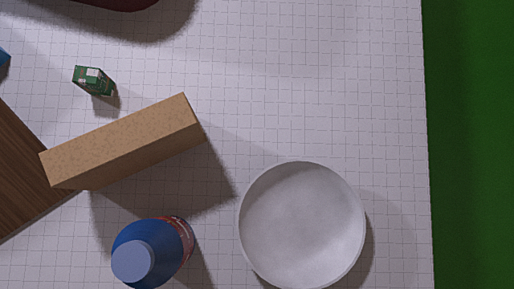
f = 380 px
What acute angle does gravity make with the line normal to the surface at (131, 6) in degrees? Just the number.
90
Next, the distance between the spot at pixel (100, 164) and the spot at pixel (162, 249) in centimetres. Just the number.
10
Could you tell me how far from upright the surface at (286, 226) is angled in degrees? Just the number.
90
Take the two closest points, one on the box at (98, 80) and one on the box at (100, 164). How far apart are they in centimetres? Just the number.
6
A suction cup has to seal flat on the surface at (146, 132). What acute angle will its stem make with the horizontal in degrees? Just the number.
90
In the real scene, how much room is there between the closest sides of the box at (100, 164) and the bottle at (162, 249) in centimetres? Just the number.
6
